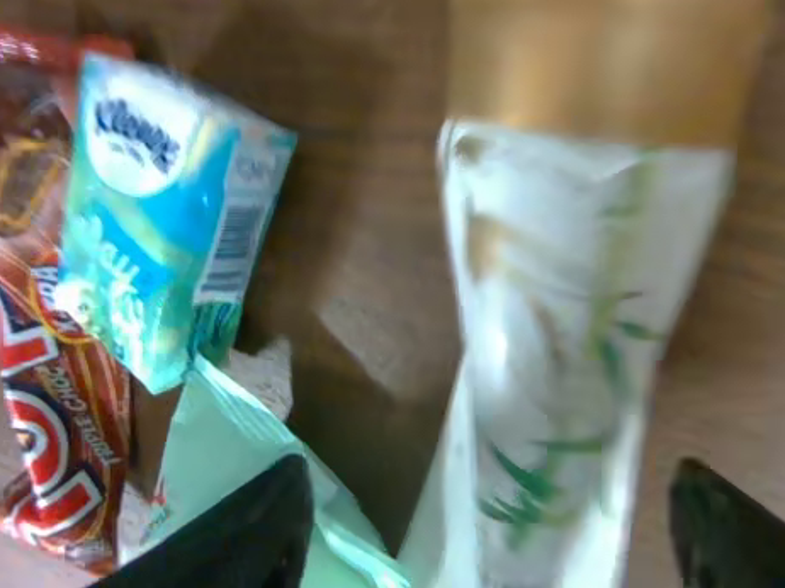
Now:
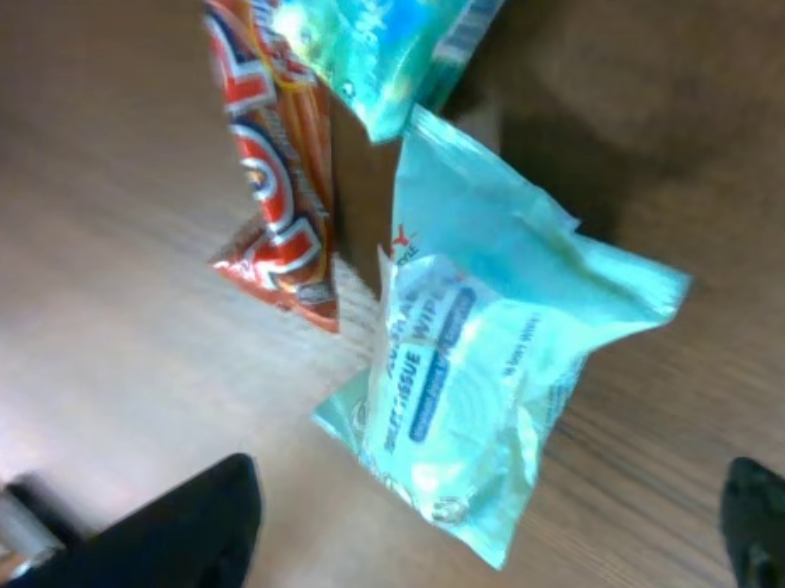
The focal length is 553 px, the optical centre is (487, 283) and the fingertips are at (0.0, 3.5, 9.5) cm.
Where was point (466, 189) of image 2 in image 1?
[238, 439]
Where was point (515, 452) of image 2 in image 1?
out of view
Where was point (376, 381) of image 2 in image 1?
out of view
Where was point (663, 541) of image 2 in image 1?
out of view
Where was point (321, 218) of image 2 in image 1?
[107, 466]
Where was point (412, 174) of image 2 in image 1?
[187, 422]
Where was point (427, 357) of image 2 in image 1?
out of view
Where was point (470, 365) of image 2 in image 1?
out of view
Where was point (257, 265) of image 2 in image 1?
[20, 526]
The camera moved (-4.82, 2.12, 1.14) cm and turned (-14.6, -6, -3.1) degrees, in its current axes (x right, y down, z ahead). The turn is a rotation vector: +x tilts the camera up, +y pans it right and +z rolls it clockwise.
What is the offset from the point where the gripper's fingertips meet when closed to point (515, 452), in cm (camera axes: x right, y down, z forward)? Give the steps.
In image 1: out of view, so can't triangulate
Estimated depth: about 15.3 cm
Right of the camera = (x - centre x) * depth / focal length = (515 - 487) * 15.3 / 553 = 0.8 cm
Down from the camera = (y - centre y) * depth / focal length = (452 - 283) * 15.3 / 553 = 4.7 cm
From the fingertips = (right, down, depth) - fingertips = (0.8, 4.7, 15.3) - (0.0, 3.5, 9.5) = (0.8, 1.2, 5.8) cm
Between the fingers? no
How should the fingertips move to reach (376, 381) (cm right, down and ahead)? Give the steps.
In image 1: out of view, so can't triangulate
Estimated depth: about 15.2 cm
Right of the camera = (x - centre x) * depth / focal length = (376 - 487) * 15.2 / 553 = -3.1 cm
Down from the camera = (y - centre y) * depth / focal length = (381 - 283) * 15.2 / 553 = 2.7 cm
From the fingertips = (right, down, depth) - fingertips = (-3.1, 2.7, 15.2) - (0.0, 3.5, 9.5) = (-3.1, -0.8, 5.7) cm
Between the fingers? no
